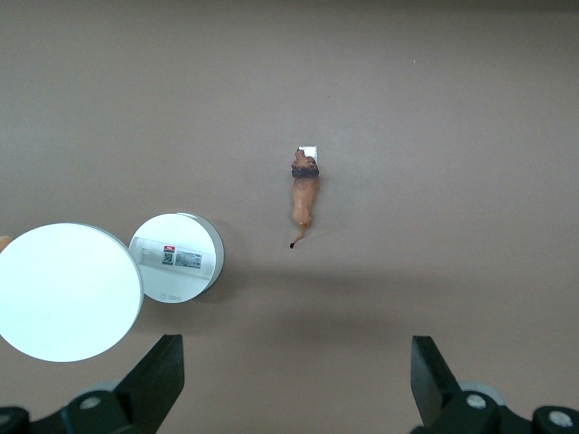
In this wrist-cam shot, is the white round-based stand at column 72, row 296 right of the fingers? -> no
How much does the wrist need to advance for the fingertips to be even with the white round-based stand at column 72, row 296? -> 6.1 inches
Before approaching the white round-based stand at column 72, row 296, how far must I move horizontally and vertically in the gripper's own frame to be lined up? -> 7.9 inches to the left, then 1.3 inches down
